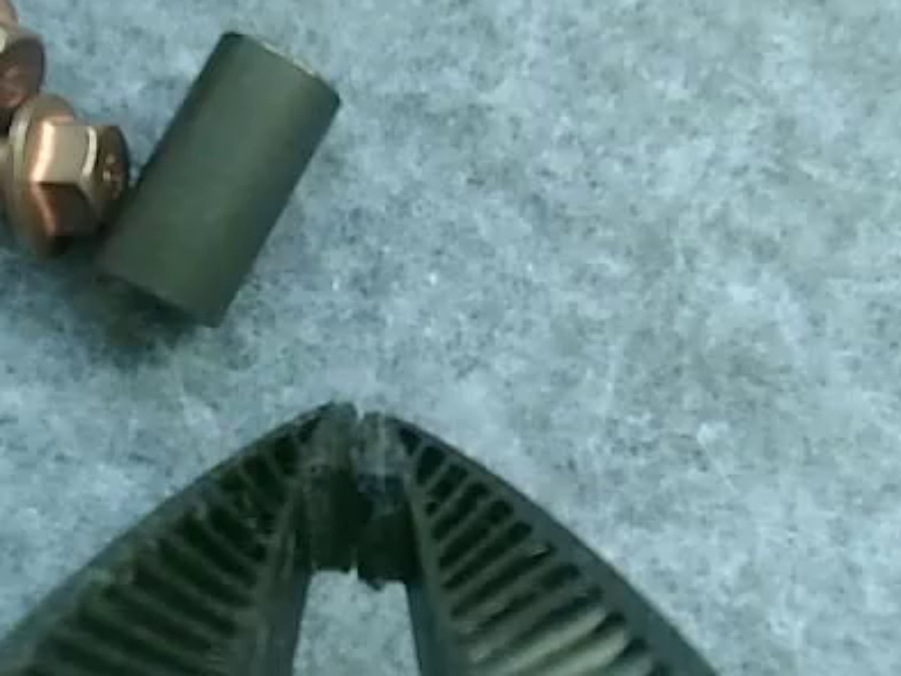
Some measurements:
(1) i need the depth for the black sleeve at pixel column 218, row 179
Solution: Maybe 12.4 cm.
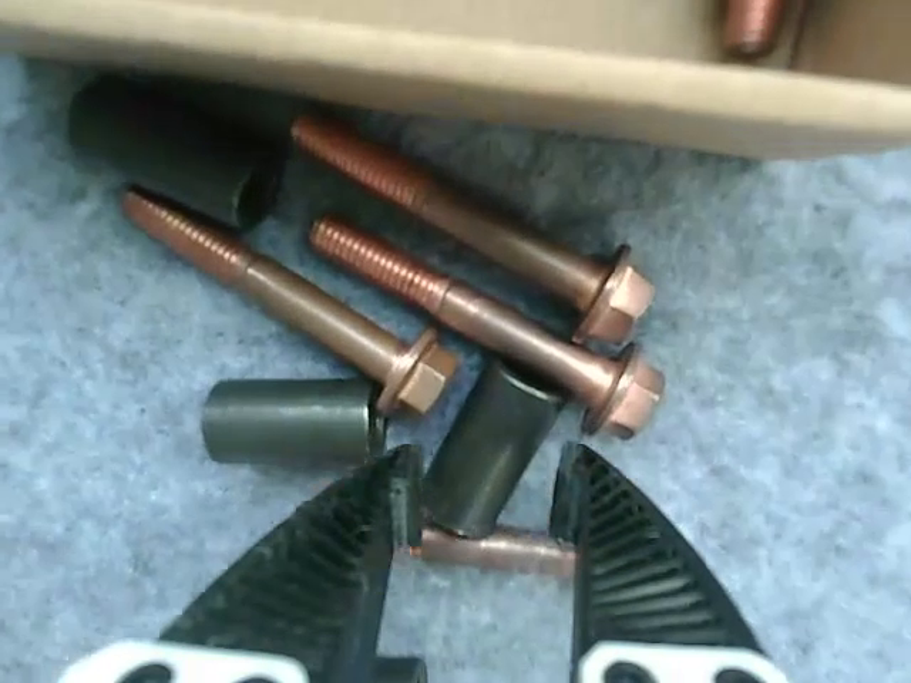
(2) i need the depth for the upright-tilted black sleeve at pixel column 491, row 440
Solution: Maybe 12.4 cm.
